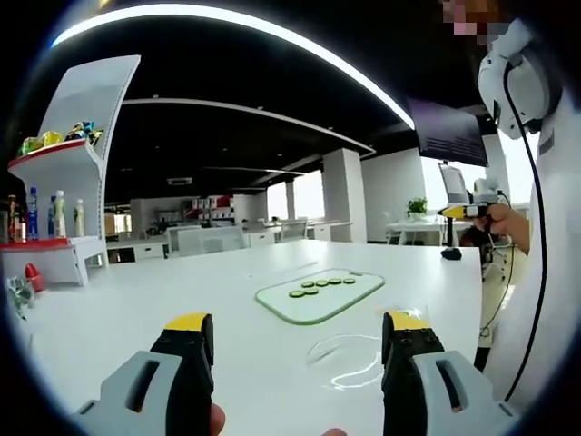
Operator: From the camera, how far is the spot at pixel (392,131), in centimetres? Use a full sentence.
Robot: The distance between the lens and the spot at pixel (392,131) is 361.7 centimetres.
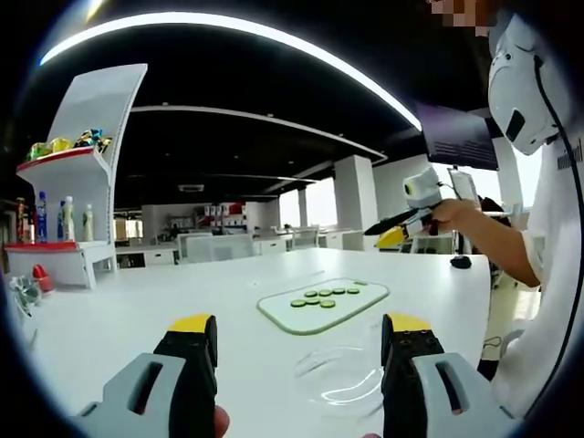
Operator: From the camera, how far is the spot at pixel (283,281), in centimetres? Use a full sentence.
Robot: The distance between the lens and the spot at pixel (283,281) is 60.8 centimetres.
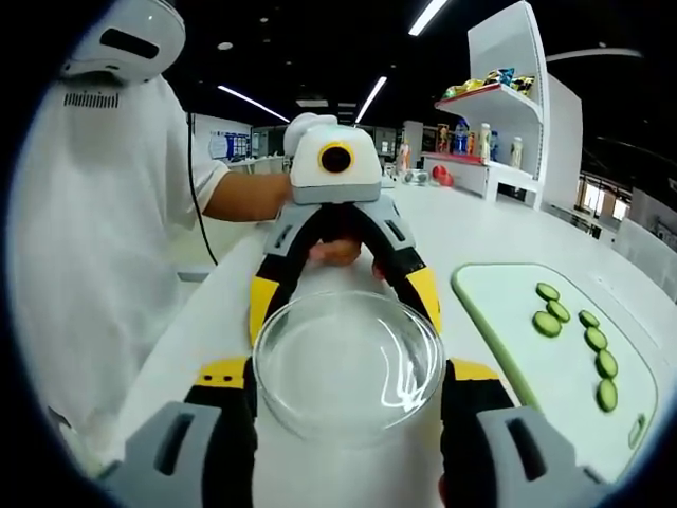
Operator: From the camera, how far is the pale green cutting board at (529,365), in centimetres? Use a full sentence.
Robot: The distance between the lens and the pale green cutting board at (529,365) is 10.1 centimetres.
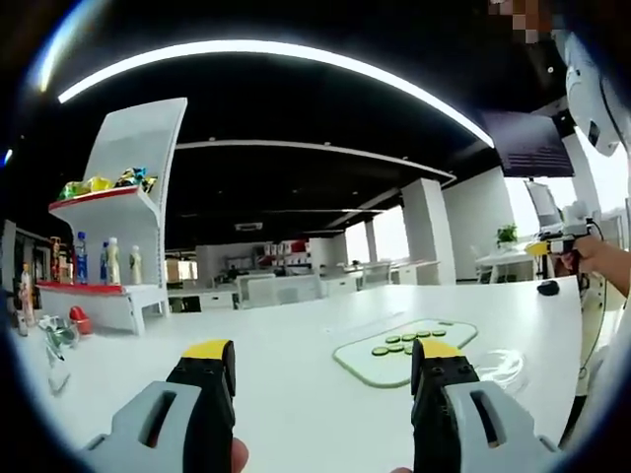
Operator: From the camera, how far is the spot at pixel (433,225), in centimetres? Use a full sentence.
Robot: The distance between the lens and the spot at pixel (433,225) is 401.9 centimetres.
